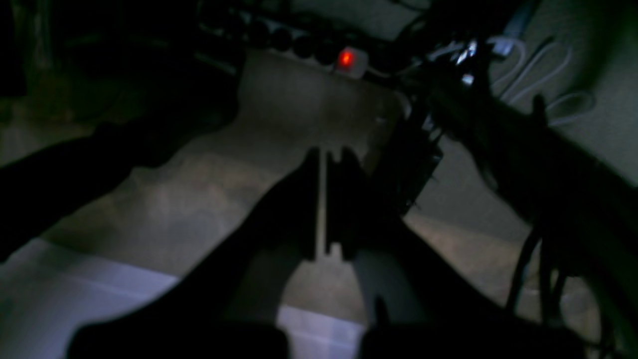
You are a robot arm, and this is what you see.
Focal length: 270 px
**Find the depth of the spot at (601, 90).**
22.0 centimeters.

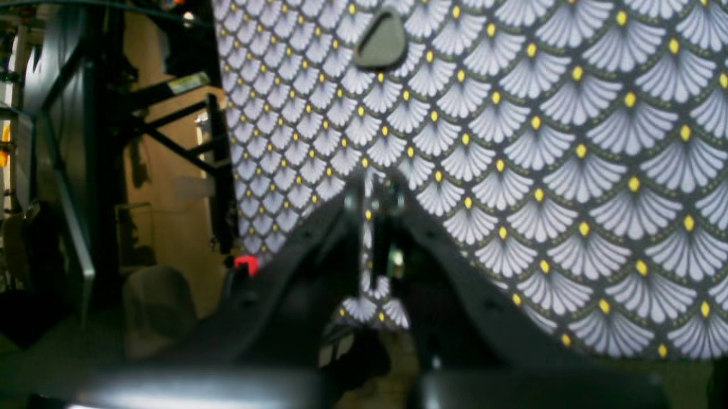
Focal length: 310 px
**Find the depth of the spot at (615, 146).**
15.0 centimeters.

